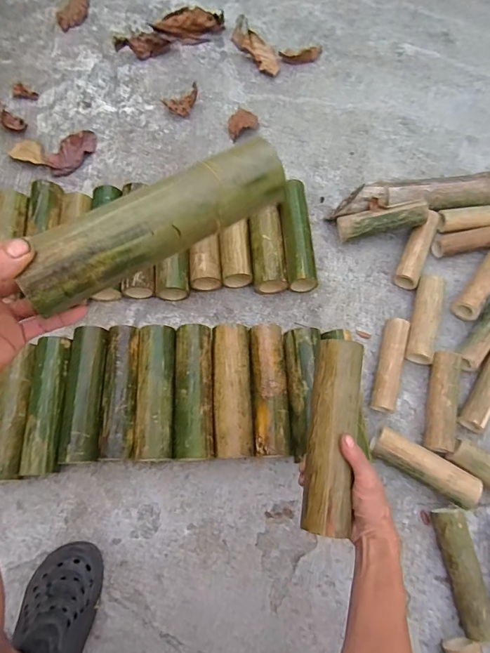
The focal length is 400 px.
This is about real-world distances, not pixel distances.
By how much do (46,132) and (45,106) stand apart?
90 millimetres

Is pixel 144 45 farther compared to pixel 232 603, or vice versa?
pixel 144 45

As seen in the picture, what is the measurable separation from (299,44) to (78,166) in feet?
2.282

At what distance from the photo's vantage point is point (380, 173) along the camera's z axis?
961 millimetres

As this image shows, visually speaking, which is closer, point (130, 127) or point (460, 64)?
point (130, 127)

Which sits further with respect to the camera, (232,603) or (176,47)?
(176,47)

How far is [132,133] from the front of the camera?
979 mm

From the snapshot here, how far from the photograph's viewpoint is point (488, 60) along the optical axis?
1098 mm

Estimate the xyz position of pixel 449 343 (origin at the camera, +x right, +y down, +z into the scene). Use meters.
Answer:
(0.422, 0.035, 0.820)

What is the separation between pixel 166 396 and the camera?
70.5 centimetres

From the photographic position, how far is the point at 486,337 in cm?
75.8

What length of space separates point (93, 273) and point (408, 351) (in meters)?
0.633

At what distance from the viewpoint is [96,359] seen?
2.383ft

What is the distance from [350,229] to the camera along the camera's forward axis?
839 millimetres

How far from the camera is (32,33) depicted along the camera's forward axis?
3.562 ft

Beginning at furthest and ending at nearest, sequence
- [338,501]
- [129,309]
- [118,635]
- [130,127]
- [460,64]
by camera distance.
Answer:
[460,64]
[130,127]
[129,309]
[118,635]
[338,501]

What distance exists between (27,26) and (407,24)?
1073 mm

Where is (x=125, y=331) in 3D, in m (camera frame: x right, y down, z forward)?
(-0.226, 0.010, 0.750)

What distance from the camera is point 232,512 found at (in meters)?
0.686

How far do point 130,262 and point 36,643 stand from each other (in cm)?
54.5

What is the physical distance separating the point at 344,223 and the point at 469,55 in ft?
2.348

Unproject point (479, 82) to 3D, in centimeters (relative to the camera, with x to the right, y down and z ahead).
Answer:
(63.4, -65.9, 107.3)

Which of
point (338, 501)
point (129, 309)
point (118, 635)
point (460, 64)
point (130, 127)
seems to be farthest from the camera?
point (460, 64)
